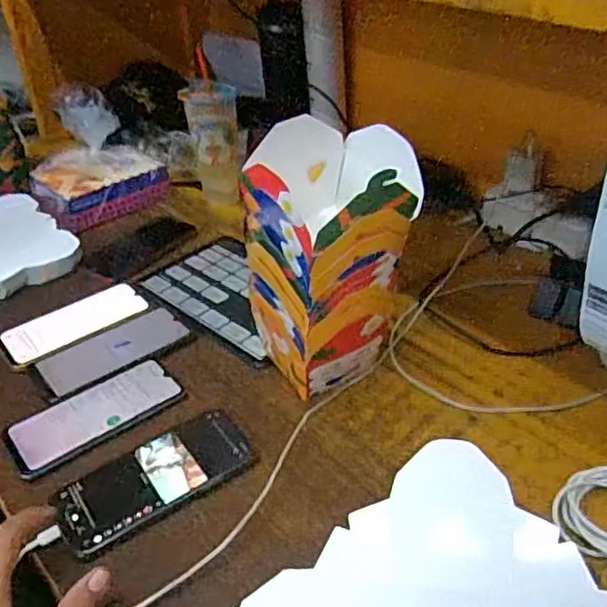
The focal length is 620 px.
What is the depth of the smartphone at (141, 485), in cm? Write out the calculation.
Edges: (61, 532), (241, 430)
True size across the line of sight ≈ 18.6 cm
Size in the image = √((241 − 61)² + (532 − 430)²) = 207 px
Depth = focal length × true size ÷ size in the image = 620 × 18.6 ÷ 207 = 55.7 cm
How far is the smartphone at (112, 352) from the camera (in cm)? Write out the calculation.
Edges: (43, 382), (177, 320)
True size across the line of sight ≈ 16.5 cm
Size in the image = √((177 − 43)² + (382 − 320)²) = 148 px
Depth = focal length × true size ÷ size in the image = 620 × 16.5 ÷ 148 = 69.1 cm
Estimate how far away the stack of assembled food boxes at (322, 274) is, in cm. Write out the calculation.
Edges: (300, 115), (322, 393)
True size across the line of sight ≈ 25.8 cm
Size in the image = √((322 − 300)² + (393 − 115)²) = 279 px
Depth = focal length × true size ÷ size in the image = 620 × 25.8 ÷ 279 = 57.3 cm
